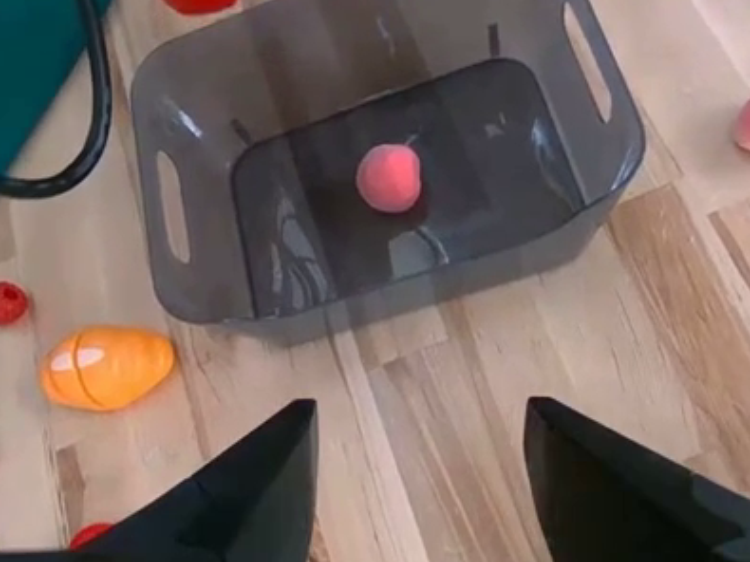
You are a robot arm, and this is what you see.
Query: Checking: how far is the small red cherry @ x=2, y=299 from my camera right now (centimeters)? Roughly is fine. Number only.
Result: 35
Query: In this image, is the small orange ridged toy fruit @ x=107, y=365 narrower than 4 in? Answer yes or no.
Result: Yes
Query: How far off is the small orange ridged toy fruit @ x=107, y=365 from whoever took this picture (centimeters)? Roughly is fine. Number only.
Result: 30
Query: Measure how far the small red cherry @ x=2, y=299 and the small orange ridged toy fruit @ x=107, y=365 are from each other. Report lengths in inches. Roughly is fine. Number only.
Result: 4
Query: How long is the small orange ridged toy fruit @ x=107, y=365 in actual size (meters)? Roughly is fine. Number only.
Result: 0.06
